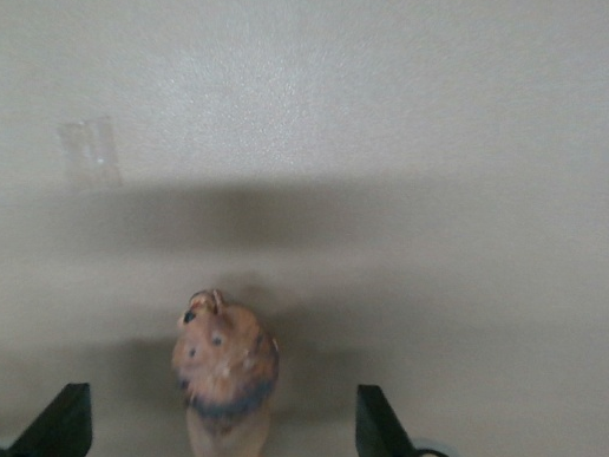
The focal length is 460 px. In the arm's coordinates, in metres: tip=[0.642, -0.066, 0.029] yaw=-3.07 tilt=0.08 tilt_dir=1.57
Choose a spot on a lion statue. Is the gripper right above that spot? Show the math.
Lion statue: pixel (224, 379)
Going straight down, the gripper lands at: (225, 396)
Offset right in the image ~ 0.003 m
Offset up in the image ~ 0.023 m
Image right, in the arm's axes = (cos(yaw), sin(yaw)) = (cos(-3.07), sin(-3.07)) = (-0.997, -0.072)
Image up, in the arm's axes = (-sin(yaw), cos(yaw)) = (0.072, -0.997)
Move = offset right * image right + offset up * image up = 0.003 * (-0.997, -0.072) + 0.023 * (0.072, -0.997) = (-0.001, -0.023) m
Goal = tip + move = (0.642, -0.066) + (-0.001, -0.023) = (0.641, -0.089) m
Distance to move = sqrt((-0.001)**2 + (-0.023)**2) = 0.023 m
Lined up (within 0.02 m)? 0.023 >= 0.02, so no
